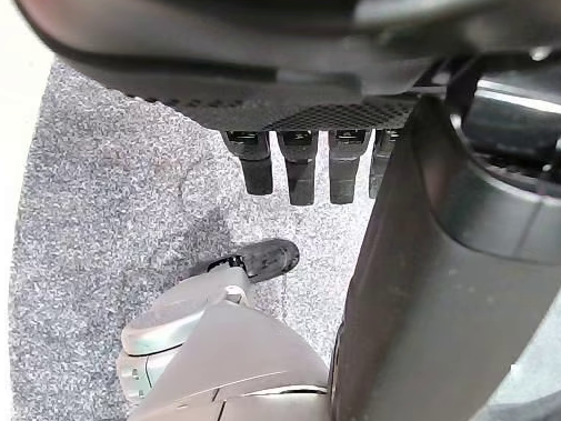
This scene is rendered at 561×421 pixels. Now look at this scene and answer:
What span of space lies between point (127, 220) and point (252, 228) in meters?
0.204

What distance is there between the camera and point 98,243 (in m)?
0.589

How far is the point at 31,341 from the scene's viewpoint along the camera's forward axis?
0.571 metres

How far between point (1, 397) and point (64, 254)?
23.3 centimetres

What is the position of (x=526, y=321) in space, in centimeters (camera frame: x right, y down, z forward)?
(4.3, 1.9, 5.4)

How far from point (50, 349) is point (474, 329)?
26.61 inches

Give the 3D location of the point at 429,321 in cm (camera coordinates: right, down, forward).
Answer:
(2.7, 2.0, 5.8)

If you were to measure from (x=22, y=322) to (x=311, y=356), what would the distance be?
1.895 ft

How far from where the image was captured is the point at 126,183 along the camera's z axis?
60.7 centimetres

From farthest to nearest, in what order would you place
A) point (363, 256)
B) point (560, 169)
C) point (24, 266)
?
point (24, 266) > point (363, 256) > point (560, 169)

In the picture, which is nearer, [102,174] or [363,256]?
[363,256]

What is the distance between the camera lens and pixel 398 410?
0.073m

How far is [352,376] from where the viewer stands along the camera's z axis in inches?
3.10

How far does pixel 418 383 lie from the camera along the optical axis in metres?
0.067

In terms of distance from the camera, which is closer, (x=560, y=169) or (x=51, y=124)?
(x=560, y=169)

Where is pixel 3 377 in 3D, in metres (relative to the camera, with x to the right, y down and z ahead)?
(-0.421, 0.257, 0.563)

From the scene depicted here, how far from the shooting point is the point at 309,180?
171 millimetres

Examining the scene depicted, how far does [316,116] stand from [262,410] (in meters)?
0.114

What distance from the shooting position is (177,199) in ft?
2.008

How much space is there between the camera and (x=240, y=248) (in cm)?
60.8

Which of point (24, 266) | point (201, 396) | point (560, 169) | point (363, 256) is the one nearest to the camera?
point (560, 169)

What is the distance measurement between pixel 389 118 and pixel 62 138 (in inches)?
25.67

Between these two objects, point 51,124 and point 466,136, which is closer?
point 466,136
